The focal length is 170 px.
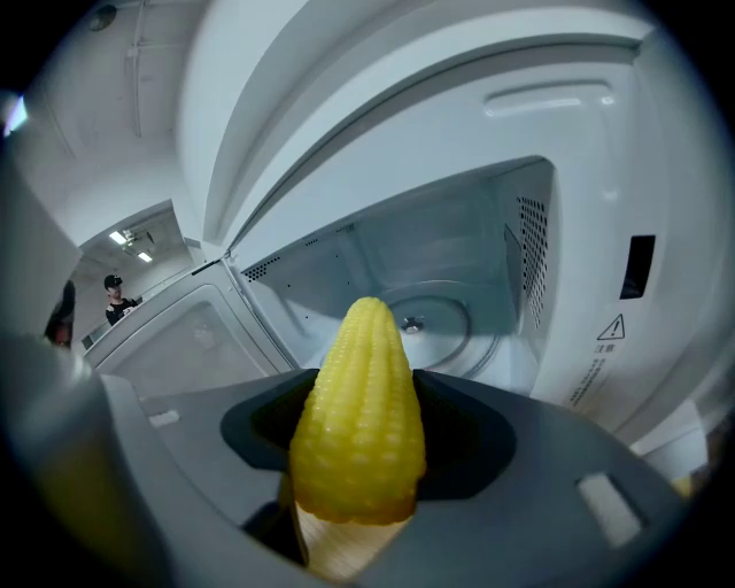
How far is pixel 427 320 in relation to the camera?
26.3 centimetres

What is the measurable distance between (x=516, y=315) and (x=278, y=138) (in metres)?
0.87

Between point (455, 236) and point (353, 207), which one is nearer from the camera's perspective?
point (353, 207)

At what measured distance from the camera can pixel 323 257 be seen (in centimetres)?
32.8

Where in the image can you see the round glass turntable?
[433,314]

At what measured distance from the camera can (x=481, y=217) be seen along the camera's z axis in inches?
9.48

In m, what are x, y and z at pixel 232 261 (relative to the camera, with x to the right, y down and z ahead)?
(-0.171, -0.038, 0.186)

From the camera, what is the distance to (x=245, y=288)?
0.664 feet

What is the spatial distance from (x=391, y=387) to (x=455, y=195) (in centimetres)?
29.7

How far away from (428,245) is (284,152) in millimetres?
652

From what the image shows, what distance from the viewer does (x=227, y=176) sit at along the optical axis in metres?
0.71

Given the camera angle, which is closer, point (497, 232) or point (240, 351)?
point (240, 351)

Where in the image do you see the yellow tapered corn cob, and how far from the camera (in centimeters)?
[357,402], 6.1 centimeters

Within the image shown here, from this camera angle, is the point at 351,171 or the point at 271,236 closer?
the point at 351,171

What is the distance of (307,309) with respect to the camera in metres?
0.30

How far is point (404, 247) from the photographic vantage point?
34.7 cm

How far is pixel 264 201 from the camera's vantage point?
0.305ft

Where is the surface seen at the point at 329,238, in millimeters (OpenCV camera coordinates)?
(-77, -104, 331)

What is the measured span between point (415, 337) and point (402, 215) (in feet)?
0.73
